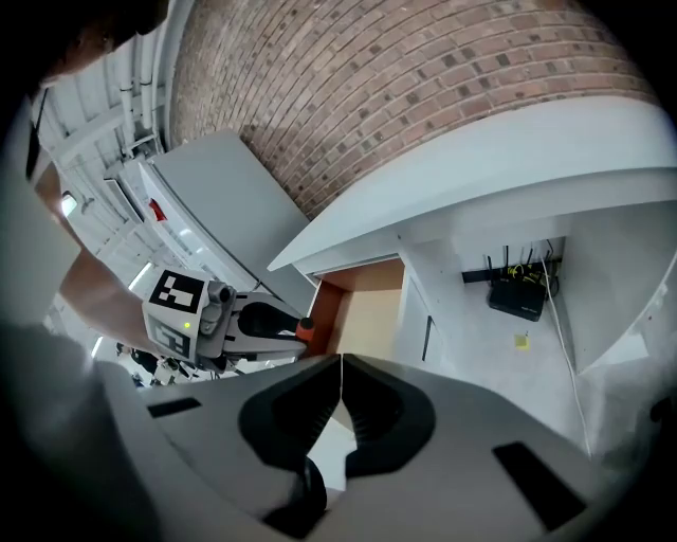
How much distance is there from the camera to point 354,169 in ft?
2.221

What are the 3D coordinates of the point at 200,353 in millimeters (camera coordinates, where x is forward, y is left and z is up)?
(132, 150, -85)

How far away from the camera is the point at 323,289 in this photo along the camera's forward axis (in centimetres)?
48.8

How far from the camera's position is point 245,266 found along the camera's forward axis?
686mm

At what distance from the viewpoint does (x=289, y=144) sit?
695mm

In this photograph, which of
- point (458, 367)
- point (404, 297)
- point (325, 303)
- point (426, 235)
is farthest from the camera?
point (458, 367)

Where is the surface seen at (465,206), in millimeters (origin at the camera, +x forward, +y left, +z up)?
(149, -145, 78)

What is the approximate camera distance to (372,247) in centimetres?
26.6

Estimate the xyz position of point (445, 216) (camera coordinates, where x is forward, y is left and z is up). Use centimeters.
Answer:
(17.0, -13.0, 7.1)

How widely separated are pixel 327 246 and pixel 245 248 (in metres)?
0.640

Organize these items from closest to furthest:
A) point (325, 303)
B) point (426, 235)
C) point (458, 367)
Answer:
1. point (426, 235)
2. point (325, 303)
3. point (458, 367)

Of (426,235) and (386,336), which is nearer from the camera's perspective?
(426,235)

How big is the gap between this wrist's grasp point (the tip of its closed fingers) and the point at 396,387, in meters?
0.057

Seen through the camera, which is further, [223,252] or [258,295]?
[223,252]

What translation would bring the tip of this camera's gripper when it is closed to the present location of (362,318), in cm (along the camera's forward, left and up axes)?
(33.9, -7.1, -7.0)

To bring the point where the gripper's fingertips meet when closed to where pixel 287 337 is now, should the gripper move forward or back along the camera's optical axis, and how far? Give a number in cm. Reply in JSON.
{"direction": "forward", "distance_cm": 7.9}

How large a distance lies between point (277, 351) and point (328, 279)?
32.2cm

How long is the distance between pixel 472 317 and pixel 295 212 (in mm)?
1121

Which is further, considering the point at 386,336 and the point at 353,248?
the point at 386,336

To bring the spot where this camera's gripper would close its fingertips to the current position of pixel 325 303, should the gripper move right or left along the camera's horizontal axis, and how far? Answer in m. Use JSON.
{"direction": "left", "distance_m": 0.037}

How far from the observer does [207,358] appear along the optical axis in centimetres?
13.6

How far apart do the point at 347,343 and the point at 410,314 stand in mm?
233

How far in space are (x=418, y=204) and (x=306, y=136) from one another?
82.8 cm

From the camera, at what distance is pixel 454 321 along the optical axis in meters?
0.469

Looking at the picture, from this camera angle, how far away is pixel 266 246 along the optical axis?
766 millimetres

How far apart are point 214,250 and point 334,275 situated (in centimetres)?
56.6

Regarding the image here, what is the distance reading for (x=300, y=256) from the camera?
282 mm
